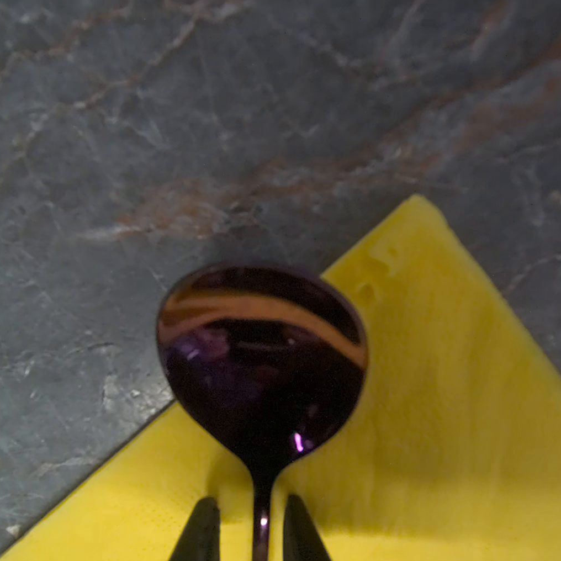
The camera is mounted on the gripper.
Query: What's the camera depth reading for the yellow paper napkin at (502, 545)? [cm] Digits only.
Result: 9.0
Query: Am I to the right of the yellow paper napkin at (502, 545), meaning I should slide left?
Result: No
